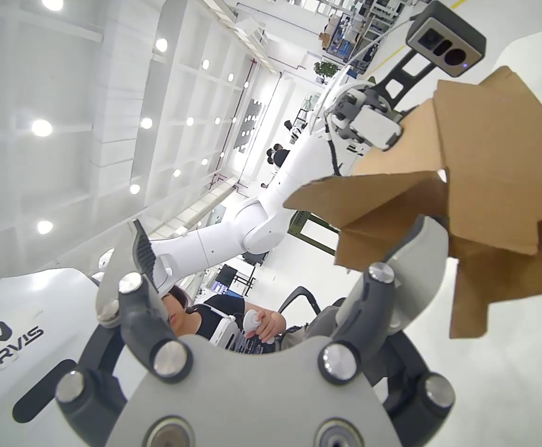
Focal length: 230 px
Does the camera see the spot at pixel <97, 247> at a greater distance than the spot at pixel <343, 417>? yes
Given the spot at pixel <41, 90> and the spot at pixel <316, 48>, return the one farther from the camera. the spot at pixel <316, 48>
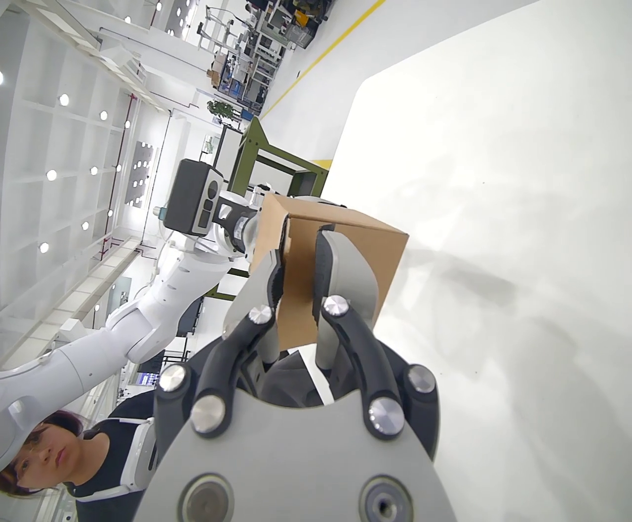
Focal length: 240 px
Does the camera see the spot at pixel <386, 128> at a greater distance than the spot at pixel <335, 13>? no
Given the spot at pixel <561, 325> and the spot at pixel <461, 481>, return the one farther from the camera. the spot at pixel <461, 481>
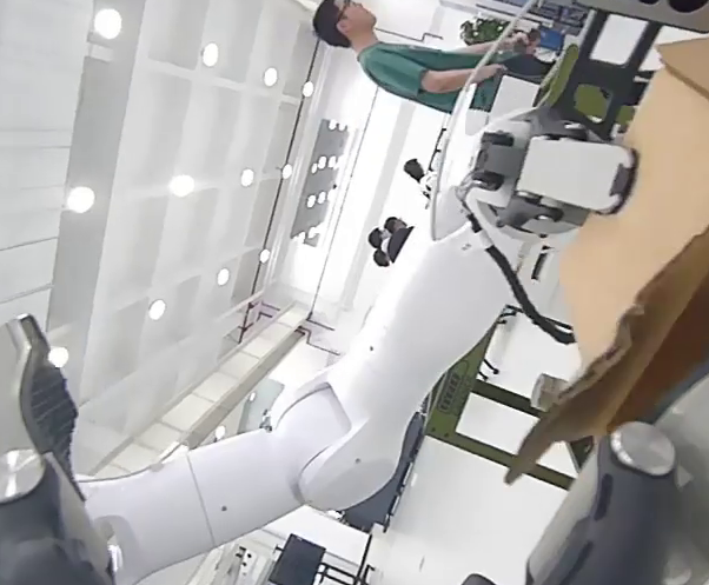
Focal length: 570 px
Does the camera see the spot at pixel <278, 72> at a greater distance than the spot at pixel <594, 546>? yes
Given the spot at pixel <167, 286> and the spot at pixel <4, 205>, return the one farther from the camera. the spot at pixel <167, 286>
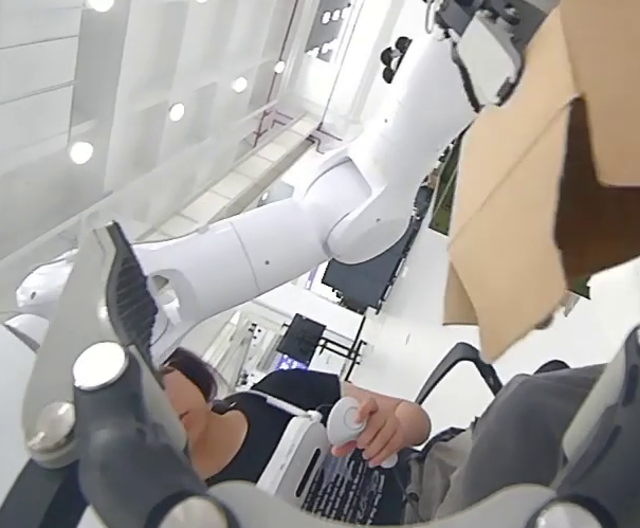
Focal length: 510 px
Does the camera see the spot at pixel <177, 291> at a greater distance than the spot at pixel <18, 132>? no
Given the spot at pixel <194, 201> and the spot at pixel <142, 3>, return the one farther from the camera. the spot at pixel <194, 201>
